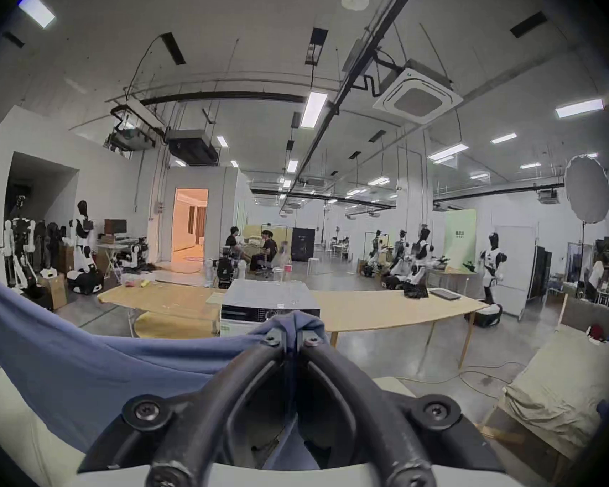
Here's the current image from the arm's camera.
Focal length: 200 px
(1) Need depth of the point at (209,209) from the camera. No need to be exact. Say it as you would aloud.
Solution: eighteen feet
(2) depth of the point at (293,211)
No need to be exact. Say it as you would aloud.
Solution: twenty-seven feet
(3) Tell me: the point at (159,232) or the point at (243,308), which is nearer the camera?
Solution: the point at (243,308)
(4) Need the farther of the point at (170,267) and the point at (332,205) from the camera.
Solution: the point at (332,205)
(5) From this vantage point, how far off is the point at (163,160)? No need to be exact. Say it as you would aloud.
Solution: sixteen feet
